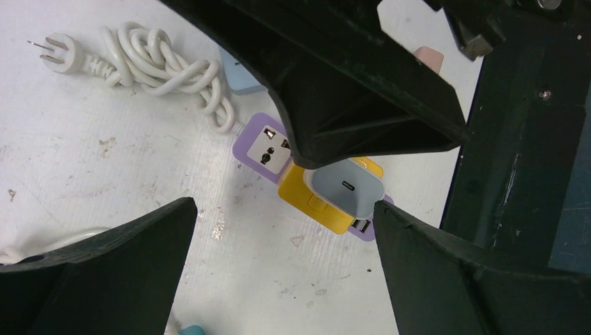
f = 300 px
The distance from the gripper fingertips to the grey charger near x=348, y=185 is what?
4.4 centimeters
